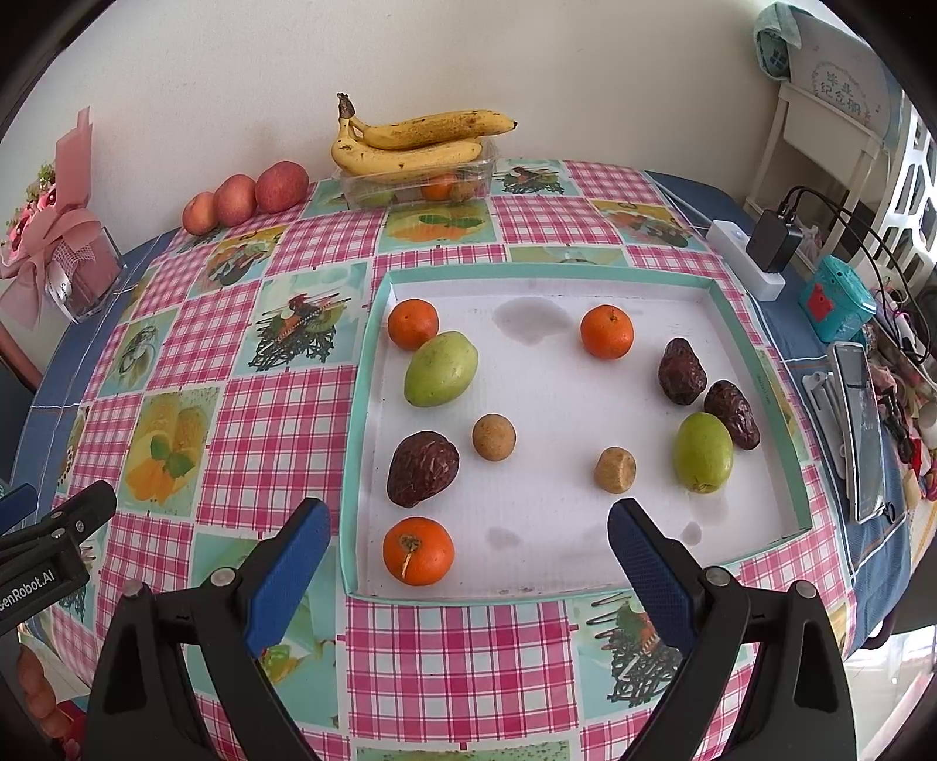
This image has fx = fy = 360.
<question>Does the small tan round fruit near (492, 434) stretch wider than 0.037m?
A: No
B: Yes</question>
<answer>A</answer>
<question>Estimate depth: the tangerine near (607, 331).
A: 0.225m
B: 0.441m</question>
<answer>A</answer>
